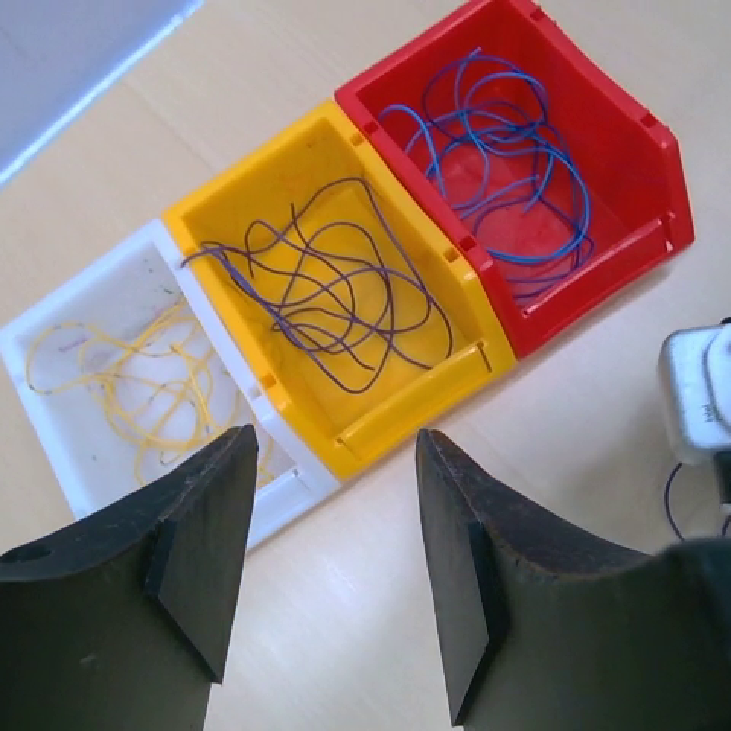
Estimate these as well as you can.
The remaining forward travel before the fingers are even with the yellow bin at (358, 396) is 0.141 meters.
Taken left-right from the claw, the yellow bin at (358, 396) is located 0.007 meters right.
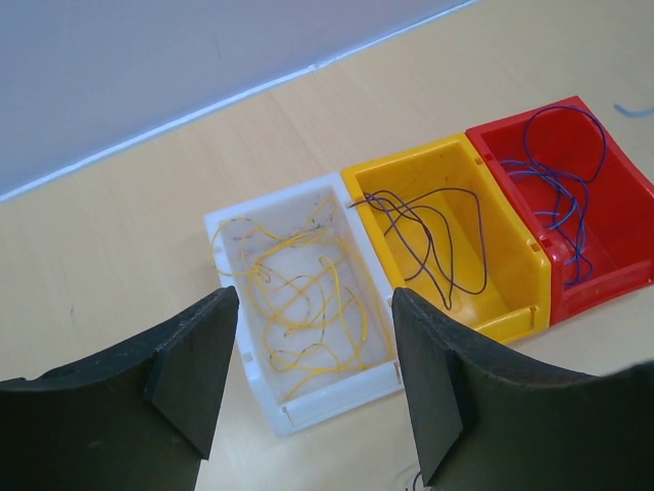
The remaining forward travel before the fingers are even with the white bin at (328, 263) is 0.153 meters.
Taken left-right from the claw, the yellow bin at (518, 273) is located 0.162 meters right.
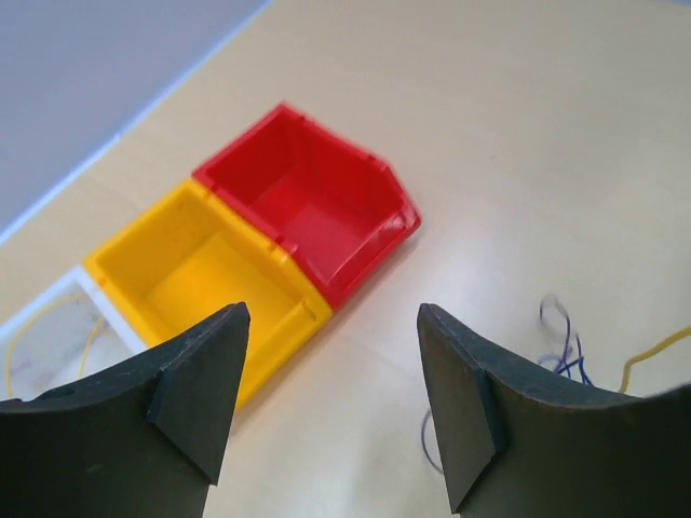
The remaining forward travel before the fingers are even with the yellow bin at (190, 258) is 0.205 meters.
Taken left-right from the claw, the yellow bin at (190, 258) is located 0.160 meters left.
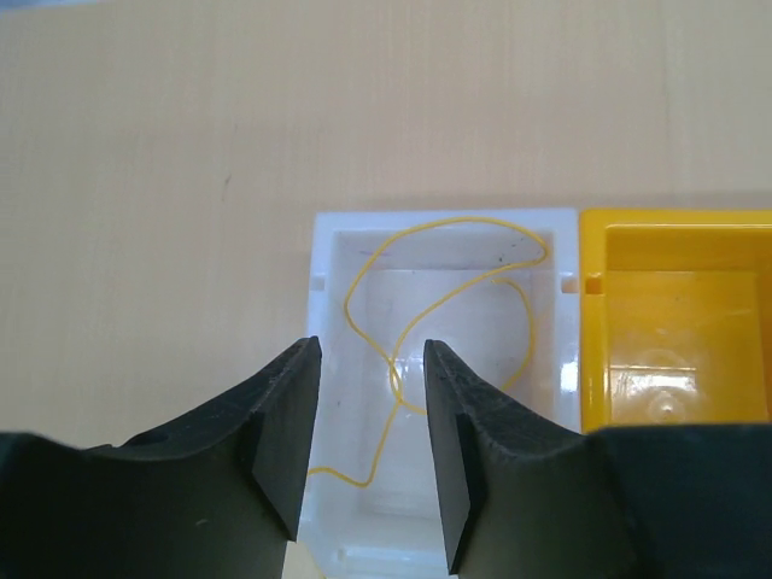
The remaining forward travel before the fingers are even with the yellow bin at (677, 282) is 0.089 meters.
Taken left-right from the claw, the yellow bin at (677, 282) is located 0.168 meters right.
